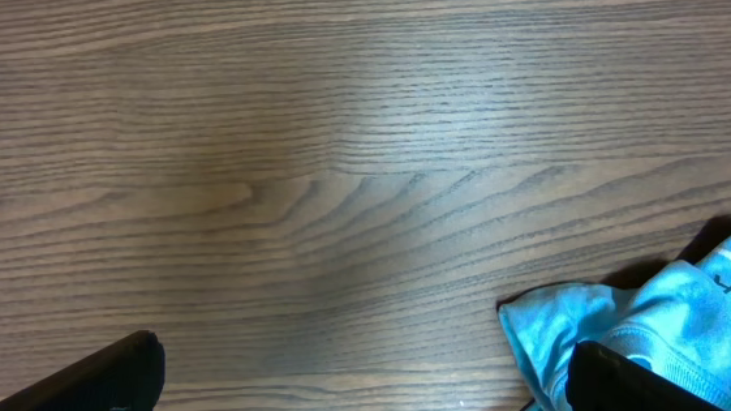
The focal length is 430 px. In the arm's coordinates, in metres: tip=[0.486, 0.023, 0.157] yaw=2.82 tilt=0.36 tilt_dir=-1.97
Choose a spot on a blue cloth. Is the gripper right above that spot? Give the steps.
Blue cloth: at (696, 326)
Going straight down, the gripper lands at: (359, 237)
Offset right in the picture ~ 0.185 m
Offset up in the picture ~ -0.043 m
Picture right, in the arm's axes = (cos(yaw), sin(yaw)) = (cos(2.82), sin(2.82)) = (-0.949, 0.316)
Picture up, in the arm's axes = (-sin(yaw), cos(yaw)) = (-0.316, -0.949)
Move = offset right * picture right + offset up * picture up = 0.185 * (-0.949, 0.316) + (-0.043) * (-0.316, -0.949) = (-0.162, 0.099) m
Goal = tip + move = (0.486, 0.023) + (-0.162, 0.099) = (0.324, 0.122) m
Length of the move = sqrt((-0.162)**2 + 0.099**2) = 0.190 m
Lined up (within 0.02 m)? 0.190 >= 0.02, so no
